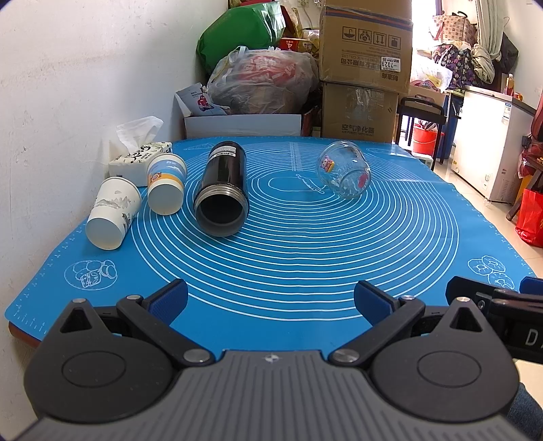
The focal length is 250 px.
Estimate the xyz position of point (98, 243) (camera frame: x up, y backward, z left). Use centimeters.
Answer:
(-2.6, -25.5, 21.0)

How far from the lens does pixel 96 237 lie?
25.0 centimetres

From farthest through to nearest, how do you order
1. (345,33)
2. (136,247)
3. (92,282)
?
(345,33) > (136,247) > (92,282)

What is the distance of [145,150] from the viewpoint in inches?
16.91

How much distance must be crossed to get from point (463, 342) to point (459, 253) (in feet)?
0.889

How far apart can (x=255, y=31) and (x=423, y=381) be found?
0.927 m

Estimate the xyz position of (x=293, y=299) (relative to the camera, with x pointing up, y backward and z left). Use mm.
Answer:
(-68, -215, -18)

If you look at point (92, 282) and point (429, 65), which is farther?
point (429, 65)

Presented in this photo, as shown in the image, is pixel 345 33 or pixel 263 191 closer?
pixel 263 191

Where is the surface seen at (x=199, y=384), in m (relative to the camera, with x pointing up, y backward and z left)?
(-0.037, -0.048, 0.017)

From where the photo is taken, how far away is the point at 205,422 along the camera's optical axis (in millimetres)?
37

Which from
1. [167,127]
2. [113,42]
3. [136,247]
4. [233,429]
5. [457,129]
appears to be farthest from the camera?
[457,129]

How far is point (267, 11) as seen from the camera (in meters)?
0.714

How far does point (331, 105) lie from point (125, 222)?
67.0 cm

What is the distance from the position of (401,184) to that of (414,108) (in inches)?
18.78

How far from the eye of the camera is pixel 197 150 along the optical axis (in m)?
0.602

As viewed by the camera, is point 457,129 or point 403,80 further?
point 457,129

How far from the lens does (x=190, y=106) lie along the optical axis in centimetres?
69.2

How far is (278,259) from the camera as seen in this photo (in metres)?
0.262

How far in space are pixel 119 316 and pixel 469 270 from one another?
1.078ft

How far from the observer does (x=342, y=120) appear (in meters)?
0.725

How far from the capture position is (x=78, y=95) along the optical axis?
288 millimetres

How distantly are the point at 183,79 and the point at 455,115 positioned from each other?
2334mm
